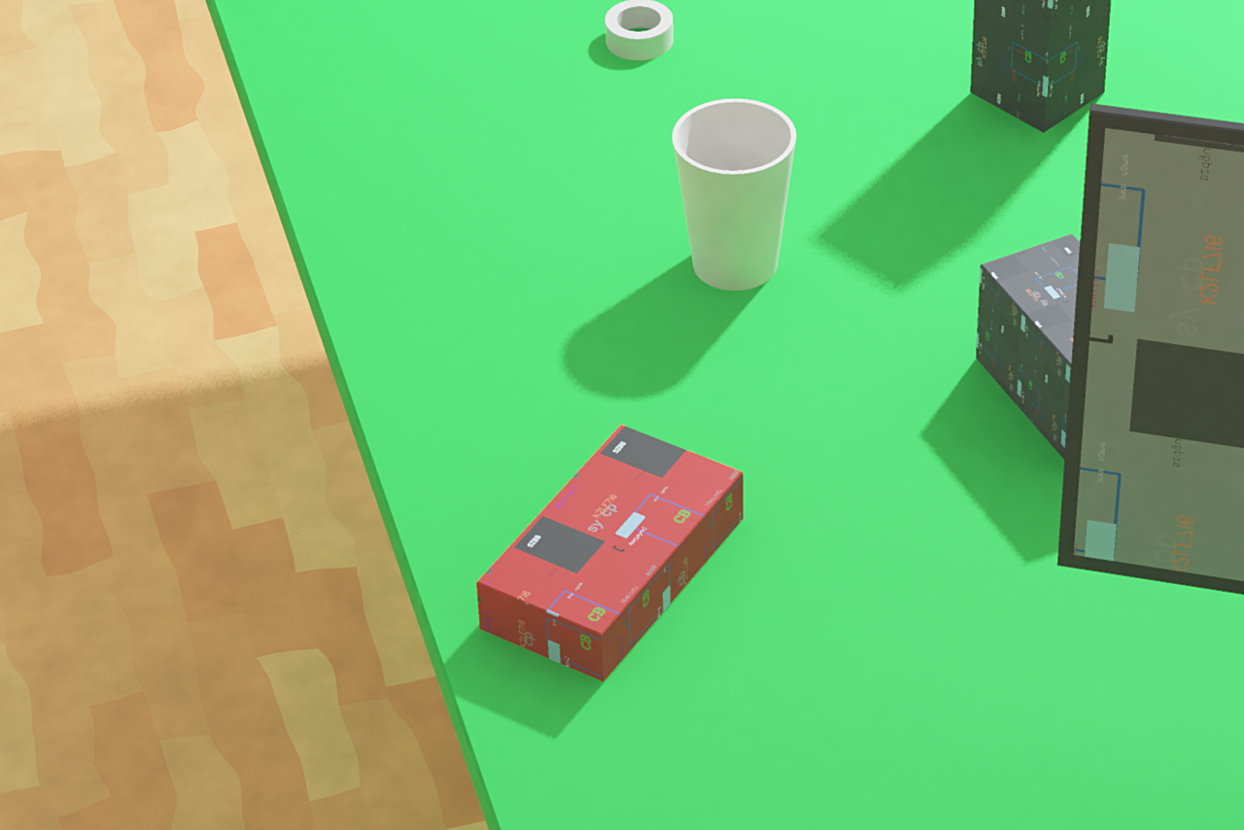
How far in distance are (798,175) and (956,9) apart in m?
0.227

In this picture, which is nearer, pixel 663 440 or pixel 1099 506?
pixel 1099 506

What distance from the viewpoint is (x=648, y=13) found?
2644 millimetres

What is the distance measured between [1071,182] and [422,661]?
830mm

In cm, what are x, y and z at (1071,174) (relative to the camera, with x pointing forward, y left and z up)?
(251.2, -30.7, 16.4)

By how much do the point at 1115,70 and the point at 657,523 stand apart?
59.9cm

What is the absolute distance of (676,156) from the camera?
7.793 ft

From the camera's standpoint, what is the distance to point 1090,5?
2.511 m

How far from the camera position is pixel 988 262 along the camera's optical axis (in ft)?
7.606

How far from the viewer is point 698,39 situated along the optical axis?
2.641m

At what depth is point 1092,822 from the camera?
206.9 cm

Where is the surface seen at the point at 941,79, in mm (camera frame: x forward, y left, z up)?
(2598, -225, 237)

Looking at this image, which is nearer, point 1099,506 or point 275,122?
point 1099,506

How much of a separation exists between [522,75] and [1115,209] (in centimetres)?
79.3

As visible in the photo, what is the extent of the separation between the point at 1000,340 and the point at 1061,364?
7.9 cm

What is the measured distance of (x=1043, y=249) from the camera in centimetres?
232.7

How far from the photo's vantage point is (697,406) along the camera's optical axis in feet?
7.687

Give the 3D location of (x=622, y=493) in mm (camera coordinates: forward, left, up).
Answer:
(2225, 0, -47)

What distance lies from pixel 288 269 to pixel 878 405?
1240mm

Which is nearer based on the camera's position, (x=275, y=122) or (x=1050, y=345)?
(x=1050, y=345)

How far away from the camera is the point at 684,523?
220.3 cm

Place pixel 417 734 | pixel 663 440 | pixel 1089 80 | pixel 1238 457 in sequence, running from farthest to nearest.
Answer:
pixel 417 734 > pixel 1089 80 > pixel 663 440 > pixel 1238 457

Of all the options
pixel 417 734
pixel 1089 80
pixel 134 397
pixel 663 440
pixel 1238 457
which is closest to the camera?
pixel 1238 457
